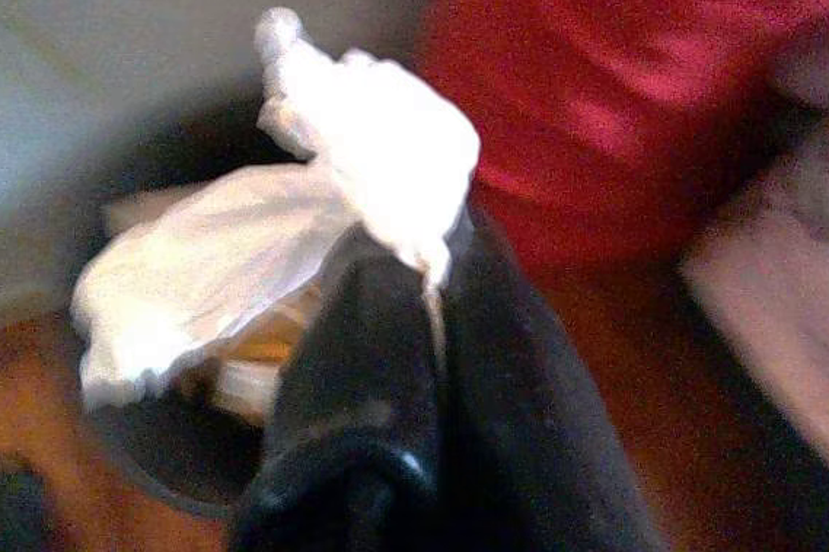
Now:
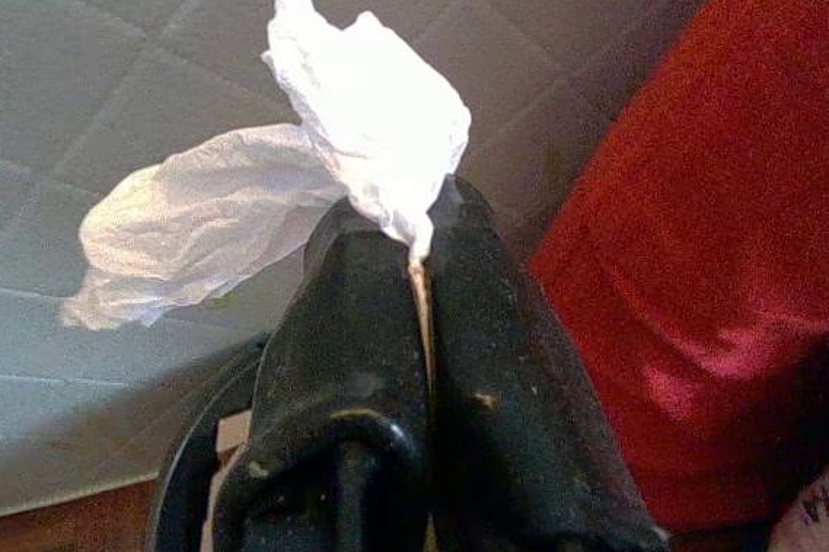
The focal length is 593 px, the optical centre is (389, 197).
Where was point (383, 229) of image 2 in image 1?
moved
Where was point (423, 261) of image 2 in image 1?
moved
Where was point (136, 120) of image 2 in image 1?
out of view
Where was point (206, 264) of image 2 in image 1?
moved
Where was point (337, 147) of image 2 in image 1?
moved
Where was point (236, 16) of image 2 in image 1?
out of view
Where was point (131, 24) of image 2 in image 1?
out of view
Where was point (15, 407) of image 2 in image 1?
out of view
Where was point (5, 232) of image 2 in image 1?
out of view
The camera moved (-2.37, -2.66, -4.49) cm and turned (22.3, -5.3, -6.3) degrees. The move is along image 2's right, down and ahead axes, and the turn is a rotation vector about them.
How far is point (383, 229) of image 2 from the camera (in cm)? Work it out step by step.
Same point in image 1: it moved, so can't triangulate
Estimated depth ≈ 7.2 cm
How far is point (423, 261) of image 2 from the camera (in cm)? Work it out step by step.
Same point in image 1: it moved, so can't triangulate
Estimated depth ≈ 6.7 cm
